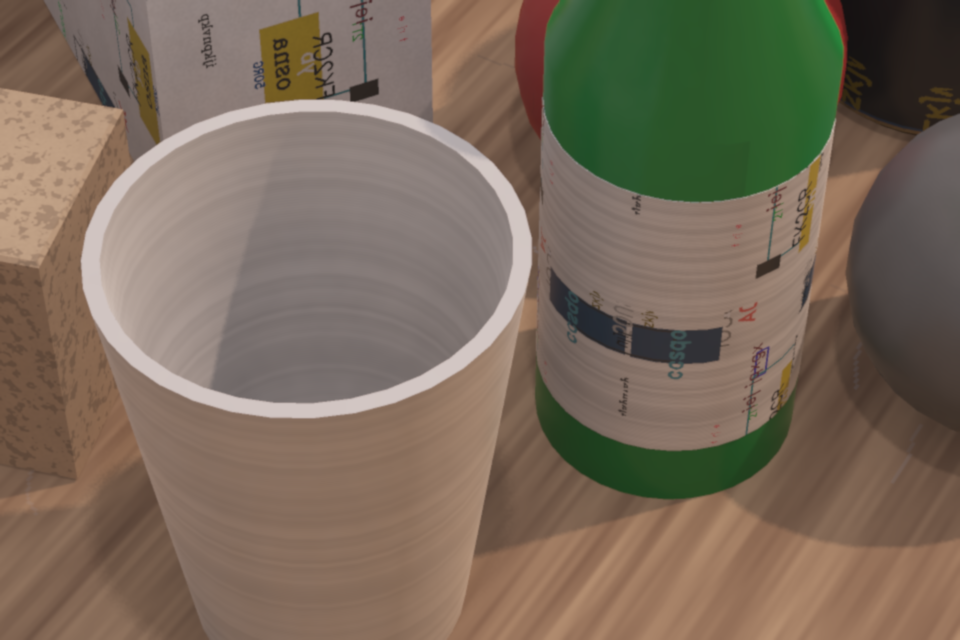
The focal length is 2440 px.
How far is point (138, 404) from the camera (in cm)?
39.4
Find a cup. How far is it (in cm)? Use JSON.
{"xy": [314, 311], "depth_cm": 45.2}
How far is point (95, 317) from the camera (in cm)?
39.0
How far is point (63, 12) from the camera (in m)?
0.568
